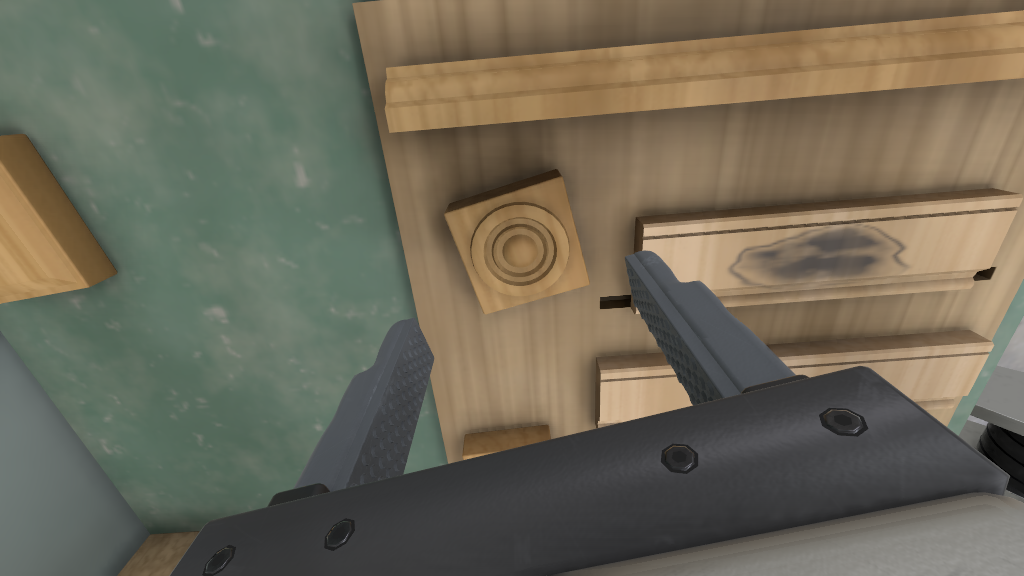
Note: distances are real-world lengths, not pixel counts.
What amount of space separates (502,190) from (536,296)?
0.058m

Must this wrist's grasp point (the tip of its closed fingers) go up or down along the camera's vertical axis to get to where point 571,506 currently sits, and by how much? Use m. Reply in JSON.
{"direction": "down", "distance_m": 0.020}

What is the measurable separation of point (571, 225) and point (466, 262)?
2.21 inches

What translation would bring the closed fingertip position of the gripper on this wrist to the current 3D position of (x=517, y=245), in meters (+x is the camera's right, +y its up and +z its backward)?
(-0.002, 0.029, -0.049)

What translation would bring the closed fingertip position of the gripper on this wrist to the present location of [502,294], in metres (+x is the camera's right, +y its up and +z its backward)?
(-0.010, 0.005, -0.066)

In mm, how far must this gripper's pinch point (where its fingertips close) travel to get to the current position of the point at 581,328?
108

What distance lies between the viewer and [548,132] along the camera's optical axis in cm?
20.2

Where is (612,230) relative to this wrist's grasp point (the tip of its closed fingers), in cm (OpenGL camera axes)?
(5.1, 4.0, -7.2)

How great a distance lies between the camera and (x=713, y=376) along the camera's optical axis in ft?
0.271

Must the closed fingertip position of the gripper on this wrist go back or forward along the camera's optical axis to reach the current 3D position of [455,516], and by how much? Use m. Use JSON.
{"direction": "back", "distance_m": 0.095}

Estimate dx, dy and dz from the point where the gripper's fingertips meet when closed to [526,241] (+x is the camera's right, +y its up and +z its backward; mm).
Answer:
(3, 31, -49)

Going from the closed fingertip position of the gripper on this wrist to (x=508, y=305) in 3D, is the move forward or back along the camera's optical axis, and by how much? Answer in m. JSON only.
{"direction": "forward", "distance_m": 0.069}

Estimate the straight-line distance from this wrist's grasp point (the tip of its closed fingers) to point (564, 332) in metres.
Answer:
0.106

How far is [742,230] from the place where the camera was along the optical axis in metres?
0.211

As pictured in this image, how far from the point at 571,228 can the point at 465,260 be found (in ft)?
0.183

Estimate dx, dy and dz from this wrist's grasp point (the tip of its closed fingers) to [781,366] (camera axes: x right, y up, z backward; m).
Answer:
(0.048, -0.007, 0.073)

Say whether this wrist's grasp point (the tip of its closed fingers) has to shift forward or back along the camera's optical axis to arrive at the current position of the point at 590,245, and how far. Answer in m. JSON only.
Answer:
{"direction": "forward", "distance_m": 0.075}

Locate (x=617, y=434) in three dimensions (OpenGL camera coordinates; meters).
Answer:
(0.016, -0.022, -0.061)

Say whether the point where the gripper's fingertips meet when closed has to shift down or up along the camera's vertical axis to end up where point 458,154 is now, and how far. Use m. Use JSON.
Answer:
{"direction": "up", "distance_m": 0.075}

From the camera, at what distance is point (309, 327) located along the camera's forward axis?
0.262 metres
